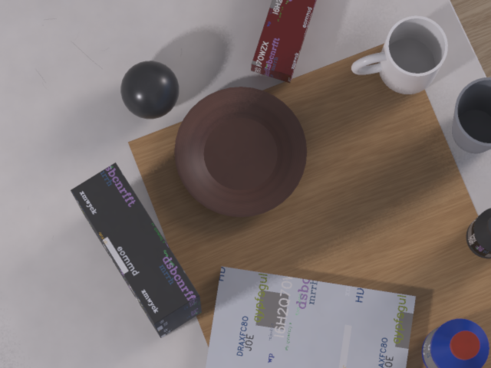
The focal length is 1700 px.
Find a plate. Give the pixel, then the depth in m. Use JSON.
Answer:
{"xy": [240, 152], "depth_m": 1.954}

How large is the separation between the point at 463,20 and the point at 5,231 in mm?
1220

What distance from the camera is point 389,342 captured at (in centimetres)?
191.1

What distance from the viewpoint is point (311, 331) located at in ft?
6.27

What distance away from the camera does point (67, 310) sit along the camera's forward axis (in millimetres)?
1927

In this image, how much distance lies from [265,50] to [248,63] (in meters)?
0.04

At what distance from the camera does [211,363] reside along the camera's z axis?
190.4 cm

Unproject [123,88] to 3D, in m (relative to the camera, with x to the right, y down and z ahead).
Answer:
(-0.137, -0.108, 1.918)

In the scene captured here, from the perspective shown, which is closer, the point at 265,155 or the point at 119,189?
the point at 119,189

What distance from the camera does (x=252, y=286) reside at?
1919mm

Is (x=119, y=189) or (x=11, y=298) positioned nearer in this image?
(x=119, y=189)

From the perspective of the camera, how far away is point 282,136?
1953 mm

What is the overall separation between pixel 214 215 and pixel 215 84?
152 millimetres

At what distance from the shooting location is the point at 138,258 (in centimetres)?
173.4

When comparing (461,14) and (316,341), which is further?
(461,14)

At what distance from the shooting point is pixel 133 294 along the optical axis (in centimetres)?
193.1

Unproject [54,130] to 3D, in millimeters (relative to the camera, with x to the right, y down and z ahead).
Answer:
(-220, -61, 1960)

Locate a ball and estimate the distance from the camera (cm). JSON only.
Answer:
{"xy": [149, 90], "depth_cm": 190.2}

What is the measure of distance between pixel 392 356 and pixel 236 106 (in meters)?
0.34
